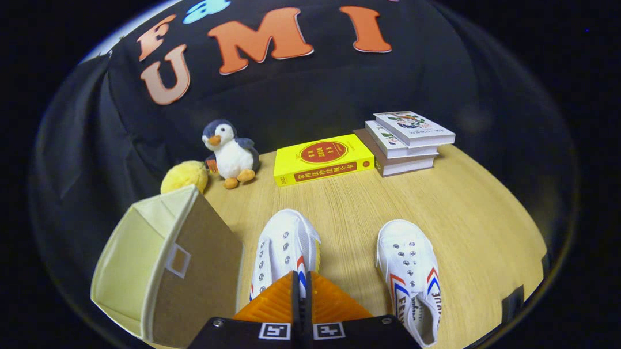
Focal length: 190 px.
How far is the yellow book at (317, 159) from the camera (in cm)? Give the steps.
True size ≈ 27.3 cm
Opposite edges: (274, 168), (369, 149)
Size in the image = sqrt((369 - 274)^2 + (168 - 149)^2) = 97 px
Depth = focal length * true size / size in the image = 190 * 27.3 / 97 = 53.5 cm
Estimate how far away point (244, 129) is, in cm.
73.8
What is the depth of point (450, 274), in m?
0.192
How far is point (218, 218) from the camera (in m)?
0.296
